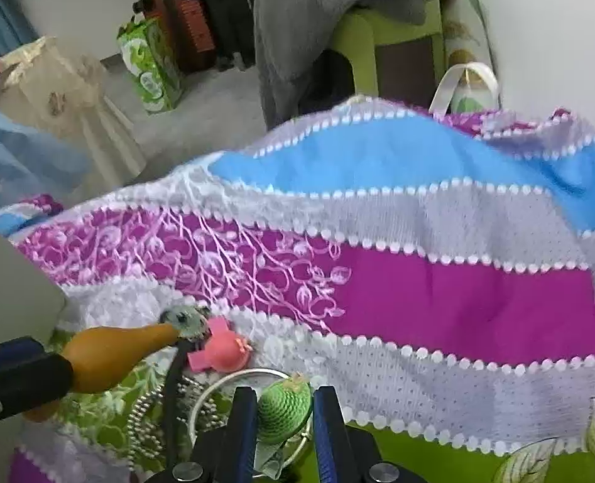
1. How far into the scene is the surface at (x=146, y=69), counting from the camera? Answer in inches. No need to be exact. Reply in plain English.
Depth: 49 inches.
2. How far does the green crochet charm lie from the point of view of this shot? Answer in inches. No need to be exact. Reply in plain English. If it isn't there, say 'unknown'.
Maybe 5 inches.
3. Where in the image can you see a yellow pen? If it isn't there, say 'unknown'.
unknown
